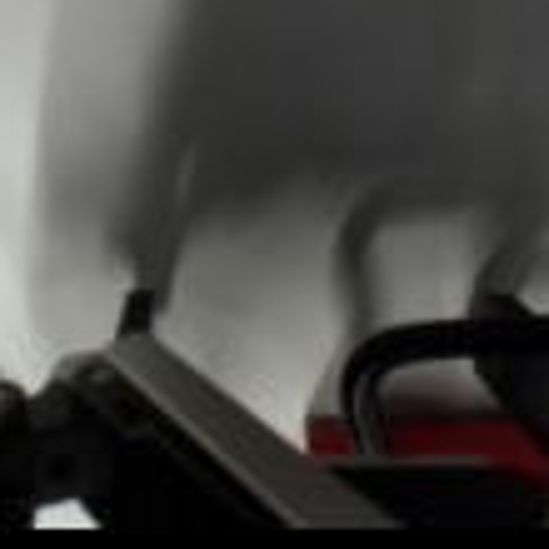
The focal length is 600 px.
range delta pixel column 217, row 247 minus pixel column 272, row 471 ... 7cm.
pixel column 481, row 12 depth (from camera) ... 12cm.
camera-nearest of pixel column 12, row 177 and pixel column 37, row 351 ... Pixel column 12, row 177.
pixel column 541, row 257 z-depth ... 16cm.
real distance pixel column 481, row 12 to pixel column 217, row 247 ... 8cm.
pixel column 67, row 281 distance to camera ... 16cm.
